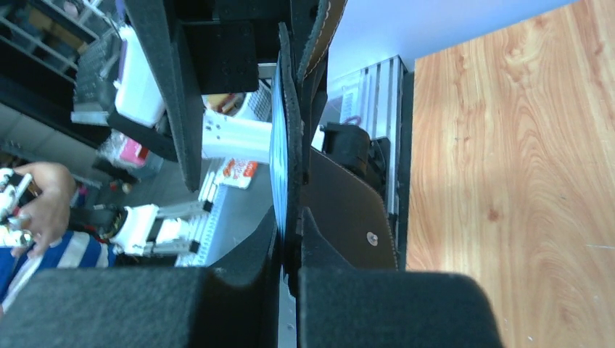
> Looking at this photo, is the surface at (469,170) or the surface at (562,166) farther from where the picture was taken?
the surface at (469,170)
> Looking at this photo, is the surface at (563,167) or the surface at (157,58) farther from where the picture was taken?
the surface at (563,167)
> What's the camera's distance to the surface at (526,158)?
41.4 cm
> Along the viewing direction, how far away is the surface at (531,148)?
41.6 cm
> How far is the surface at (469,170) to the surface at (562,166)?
10.6 cm
